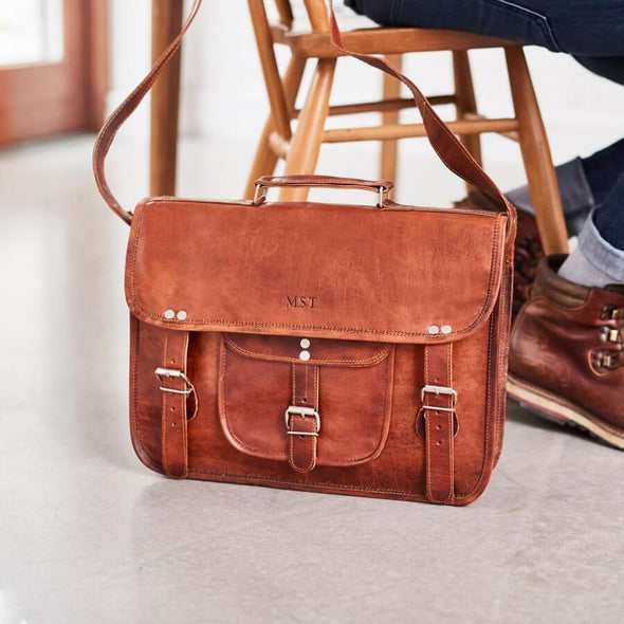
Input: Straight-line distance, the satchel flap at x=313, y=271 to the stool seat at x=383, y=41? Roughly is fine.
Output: 0.5 metres.
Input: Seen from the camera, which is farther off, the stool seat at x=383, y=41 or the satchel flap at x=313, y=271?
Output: The stool seat.
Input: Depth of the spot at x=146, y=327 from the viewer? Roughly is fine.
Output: 1.8 metres.
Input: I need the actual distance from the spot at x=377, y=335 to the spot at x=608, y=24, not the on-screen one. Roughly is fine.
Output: 0.6 metres.
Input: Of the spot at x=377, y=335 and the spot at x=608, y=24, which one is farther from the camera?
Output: The spot at x=608, y=24.
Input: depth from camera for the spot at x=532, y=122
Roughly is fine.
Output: 2.3 metres.
